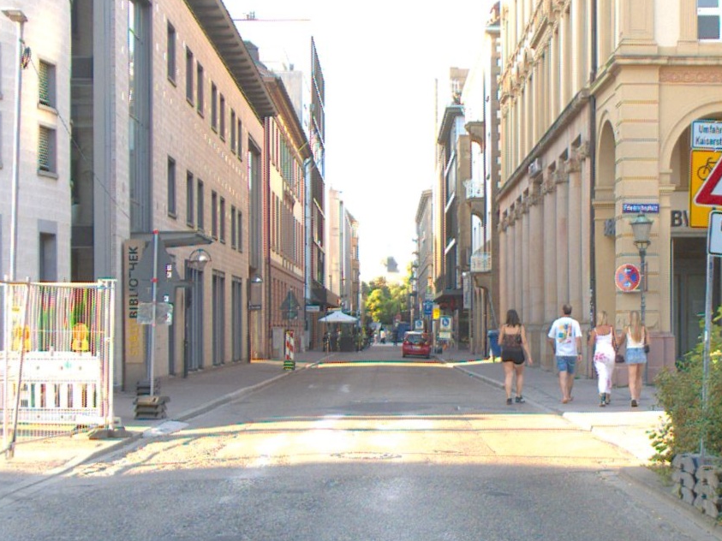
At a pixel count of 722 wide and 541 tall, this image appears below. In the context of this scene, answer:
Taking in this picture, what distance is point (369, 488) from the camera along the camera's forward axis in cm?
1246

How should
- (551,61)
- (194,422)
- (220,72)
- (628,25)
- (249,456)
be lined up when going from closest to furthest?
(249,456) → (194,422) → (628,25) → (551,61) → (220,72)

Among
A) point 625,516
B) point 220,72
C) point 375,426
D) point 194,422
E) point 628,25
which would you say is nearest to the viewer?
point 625,516

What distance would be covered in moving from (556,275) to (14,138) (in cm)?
2268

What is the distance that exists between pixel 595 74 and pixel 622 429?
733 inches

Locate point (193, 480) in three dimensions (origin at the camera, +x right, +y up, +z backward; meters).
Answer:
(-1.62, -1.94, -13.41)

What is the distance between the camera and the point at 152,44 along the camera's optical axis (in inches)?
1440

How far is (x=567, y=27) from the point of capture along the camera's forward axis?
41484 mm

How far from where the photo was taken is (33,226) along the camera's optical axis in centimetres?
2657

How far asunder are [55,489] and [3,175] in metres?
13.4

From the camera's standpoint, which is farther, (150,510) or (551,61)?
(551,61)

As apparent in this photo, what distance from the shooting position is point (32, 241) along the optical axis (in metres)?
26.6

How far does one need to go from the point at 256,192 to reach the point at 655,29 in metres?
37.6

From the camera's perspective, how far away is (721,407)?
9.65 m

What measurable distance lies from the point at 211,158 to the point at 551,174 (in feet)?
38.9

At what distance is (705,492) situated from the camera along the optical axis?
34.7ft

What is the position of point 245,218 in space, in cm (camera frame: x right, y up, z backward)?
(-496, 213, -6004)

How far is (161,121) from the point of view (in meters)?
37.6

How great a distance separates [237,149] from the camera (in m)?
58.1

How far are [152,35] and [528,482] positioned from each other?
25707mm

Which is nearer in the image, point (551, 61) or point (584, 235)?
point (584, 235)

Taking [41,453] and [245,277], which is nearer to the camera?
[41,453]

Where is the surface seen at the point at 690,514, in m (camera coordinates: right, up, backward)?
(2.60, -1.83, -10.73)
